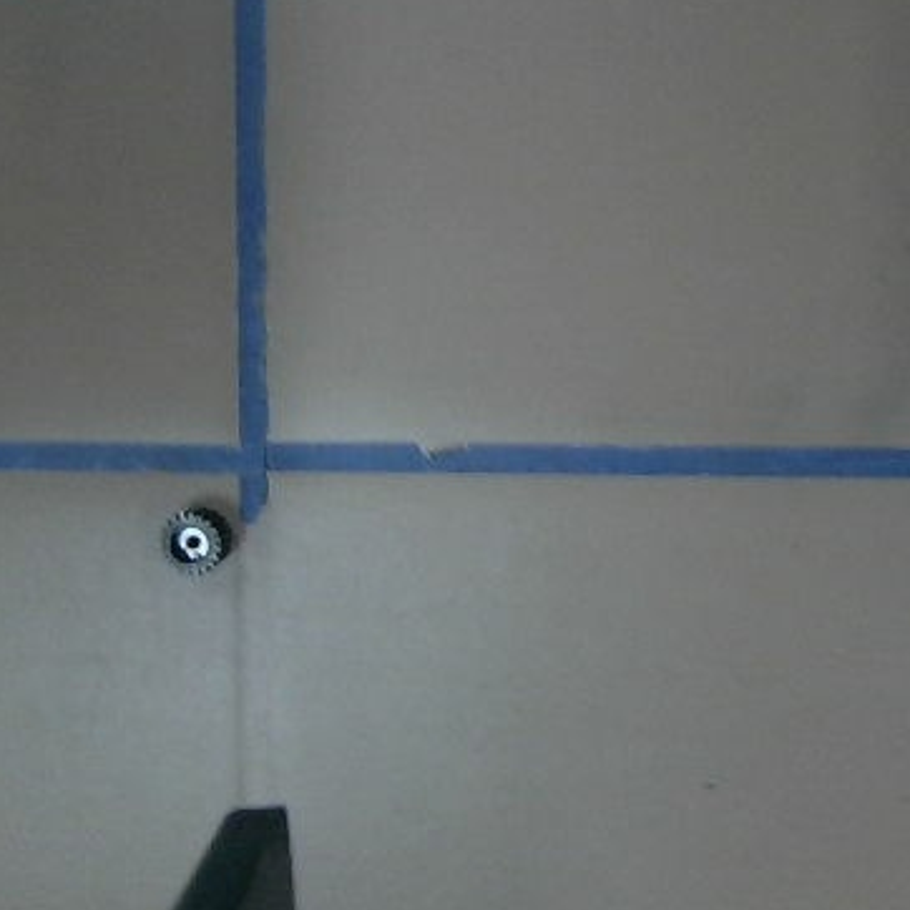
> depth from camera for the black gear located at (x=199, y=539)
around 38.2 cm
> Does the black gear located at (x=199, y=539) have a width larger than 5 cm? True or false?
false
